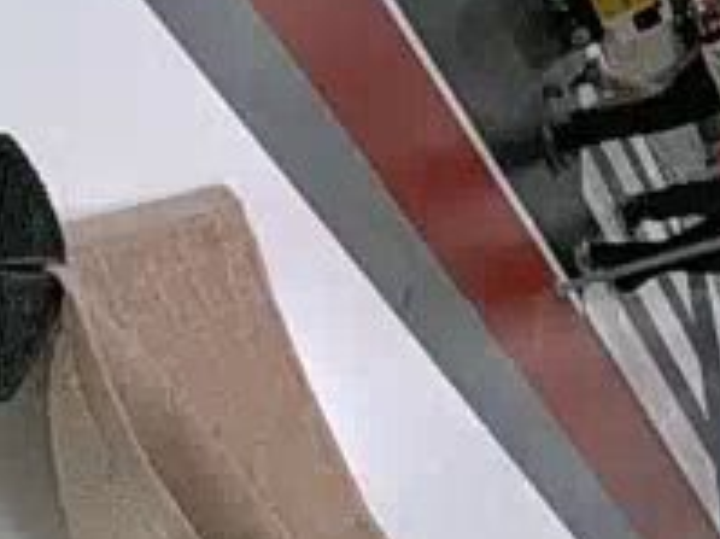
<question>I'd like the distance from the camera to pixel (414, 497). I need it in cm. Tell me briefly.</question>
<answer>Around 55.7 cm.</answer>
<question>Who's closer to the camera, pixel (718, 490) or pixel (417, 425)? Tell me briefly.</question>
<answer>Should be pixel (417, 425).</answer>
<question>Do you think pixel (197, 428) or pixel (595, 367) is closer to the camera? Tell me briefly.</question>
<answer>Pixel (197, 428) is closest.</answer>
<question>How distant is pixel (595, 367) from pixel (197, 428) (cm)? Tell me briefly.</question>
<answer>Straight line: 367.0 cm.</answer>
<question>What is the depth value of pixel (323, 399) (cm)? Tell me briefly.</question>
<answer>The depth is 50.3 cm.</answer>
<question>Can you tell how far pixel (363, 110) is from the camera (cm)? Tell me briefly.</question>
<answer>Roughly 254.0 cm.</answer>
